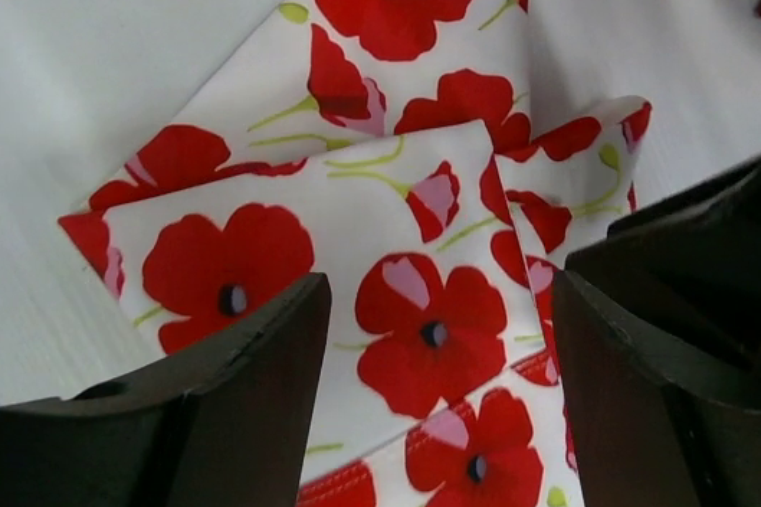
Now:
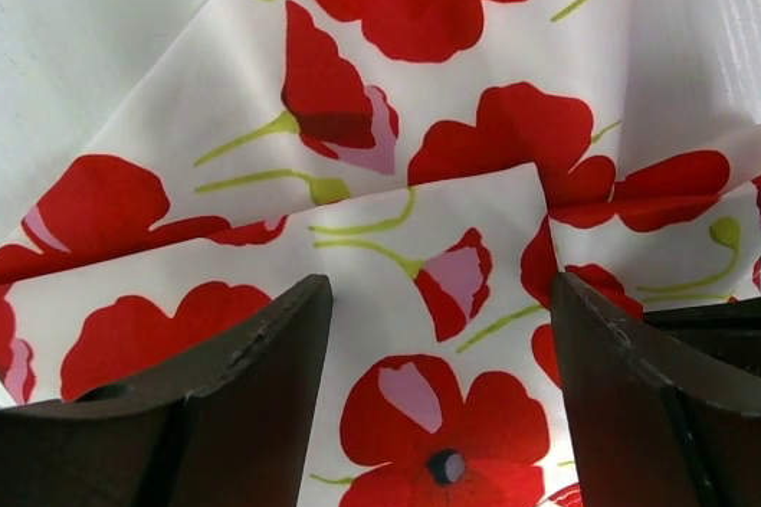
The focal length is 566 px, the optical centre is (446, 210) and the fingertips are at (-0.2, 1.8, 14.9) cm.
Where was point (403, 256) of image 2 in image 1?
[396, 182]
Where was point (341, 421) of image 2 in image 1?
[356, 302]
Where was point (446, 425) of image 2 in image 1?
[432, 303]
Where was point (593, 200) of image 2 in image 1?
[518, 144]
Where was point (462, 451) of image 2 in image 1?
[444, 322]
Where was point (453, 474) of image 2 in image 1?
[439, 340]
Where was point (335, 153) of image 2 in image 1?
[343, 123]
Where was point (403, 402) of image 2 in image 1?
[401, 287]
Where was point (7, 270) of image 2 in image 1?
[110, 197]
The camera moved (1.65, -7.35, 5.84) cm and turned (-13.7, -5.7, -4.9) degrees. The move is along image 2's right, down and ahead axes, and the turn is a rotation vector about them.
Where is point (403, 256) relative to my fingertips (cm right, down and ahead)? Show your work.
Same point in image 1: (396, 182)
Lens distortion: small
Corrected for the turn = (396, 182) rotated by (13.7, 5.7, 4.9) degrees = (460, 40)
Parallax in y = 40 - 256 = -216 px
Pixels from centre = 40 - 210 = -170 px
Depth = (focal length × move down - pixels from centre × move ahead) / parallax = (566 × (-7.35) - (-170) × 5.84) / (-216) = (-4160.1 - (-992.8)) / (-216) = -3167.3 / (-216) = 14.7 cm
Right of the camera = (x - centre x) × depth / focal length = (403 - 446) × 14.7 / 566 = -1.1 cm
Down from the camera = (y - centre y) × depth / focal length = (256 - 210) × 14.7 / 566 = 1.2 cm
Offset = (right, down, depth) - fingertips = (-1.1, 1.2, 14.7) - (-0.2, 1.8, 14.9) = (-0.9, -0.6, -0.2) cm
Between the fingers? yes
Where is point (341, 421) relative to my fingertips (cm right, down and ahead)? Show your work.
Same point in image 1: (356, 302)
Lens distortion: small
Corrected for the turn = (356, 302) rotated by (13.7, 5.7, 4.9) degrees = (412, 160)
Parallax in y = 160 - 421 = -261 px
Pixels from centre = 160 - 210 = -50 px
Depth = (focal length × move down - pixels from centre × move ahead) / parallax = (566 × (-7.35) - (-50) × 5.84) / (-261) = (-4160.1 - (-292)) / (-261) = -3868.1 / (-261) = 14.8 cm
Right of the camera = (x - centre x) × depth / focal length = (341 - 446) × 14.8 / 566 = -2.7 cm
Down from the camera = (y - centre y) × depth / focal length = (421 - 210) × 14.8 / 566 = 5.5 cm
Offset = (right, down, depth) - fingertips = (-2.7, 5.5, 14.8) - (-0.2, 1.8, 14.9) = (-2.5, 3.7, -0.1) cm
Between the fingers? no
